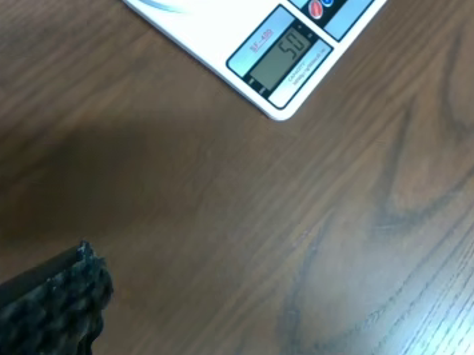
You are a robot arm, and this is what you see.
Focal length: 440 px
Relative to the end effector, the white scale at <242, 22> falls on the left.
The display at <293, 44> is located 10.2 inches from the end effector's fingertips.
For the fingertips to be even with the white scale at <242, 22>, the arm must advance 10.3 inches.
